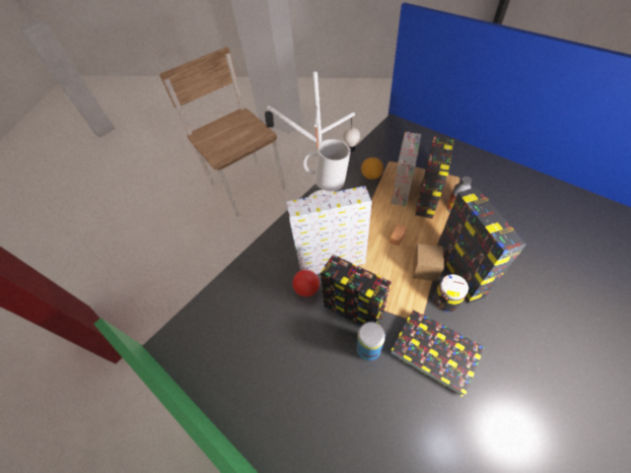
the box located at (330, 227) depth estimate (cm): 91
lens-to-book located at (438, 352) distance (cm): 90
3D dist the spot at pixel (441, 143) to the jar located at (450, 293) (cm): 48
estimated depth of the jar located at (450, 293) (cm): 92
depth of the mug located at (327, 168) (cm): 85
